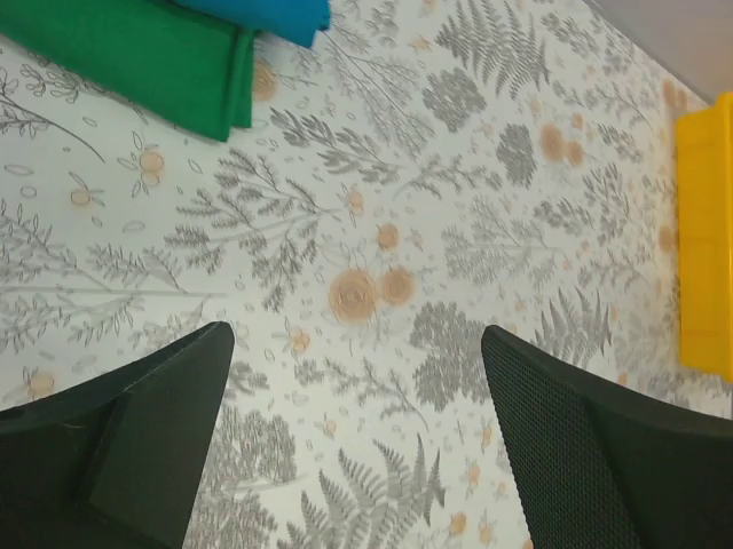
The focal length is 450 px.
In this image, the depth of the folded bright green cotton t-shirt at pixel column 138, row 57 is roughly 23.5 cm.
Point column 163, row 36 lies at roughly 24.2 cm from the camera.
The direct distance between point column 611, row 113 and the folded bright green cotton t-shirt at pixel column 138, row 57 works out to 51.2 cm.
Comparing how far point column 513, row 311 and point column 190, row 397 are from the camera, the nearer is point column 190, row 397.
